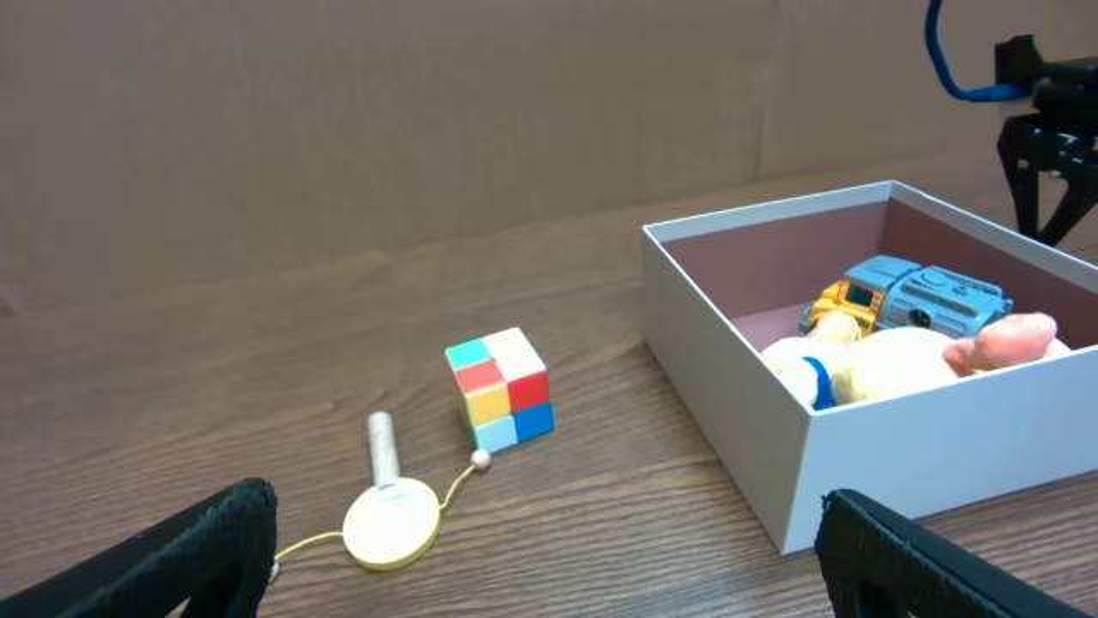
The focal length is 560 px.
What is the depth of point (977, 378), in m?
0.221
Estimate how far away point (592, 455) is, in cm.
32.8
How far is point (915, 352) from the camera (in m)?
0.263
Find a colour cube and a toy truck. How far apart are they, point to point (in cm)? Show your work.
Colour cube: at (498, 368), depth ≈ 32.4 cm
Toy truck: at (894, 292), depth ≈ 32.3 cm
Offset in the image plane ≈ 23.5 cm
Depth offset = 32.4 - 32.3 = 0.1 cm
Total distance = √(offset in the image plane² + depth offset²) = √(23.5² + 0.1²) = 23.5 cm
